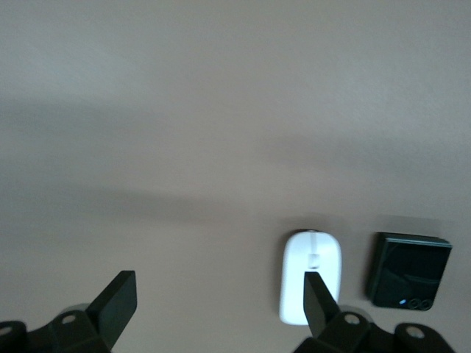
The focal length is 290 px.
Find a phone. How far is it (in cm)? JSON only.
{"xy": [408, 271], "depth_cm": 29.9}
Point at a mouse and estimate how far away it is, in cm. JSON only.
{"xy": [296, 269], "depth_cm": 29.0}
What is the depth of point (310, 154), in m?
0.284
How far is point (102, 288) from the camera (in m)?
0.310
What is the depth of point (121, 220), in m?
0.293
